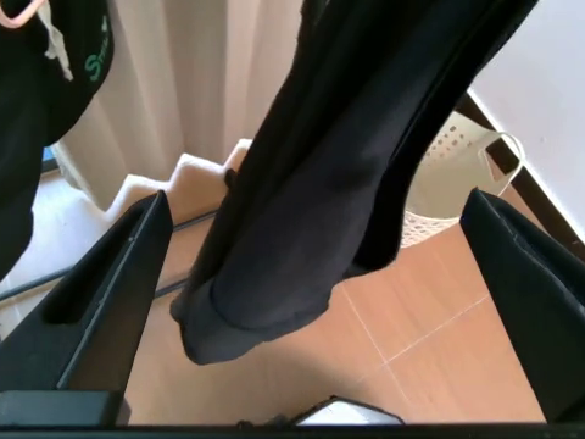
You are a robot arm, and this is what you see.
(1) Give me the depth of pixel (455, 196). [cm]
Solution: Depth: 122.6 cm.
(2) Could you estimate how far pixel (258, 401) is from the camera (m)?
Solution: The camera is 1.051 m from pixel (258, 401).
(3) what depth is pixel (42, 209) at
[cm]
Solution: It's about 115.9 cm away.
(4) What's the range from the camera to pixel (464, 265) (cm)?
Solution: Depth: 134.4 cm.
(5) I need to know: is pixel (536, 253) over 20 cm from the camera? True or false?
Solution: false
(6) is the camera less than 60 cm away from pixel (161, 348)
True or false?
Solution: false
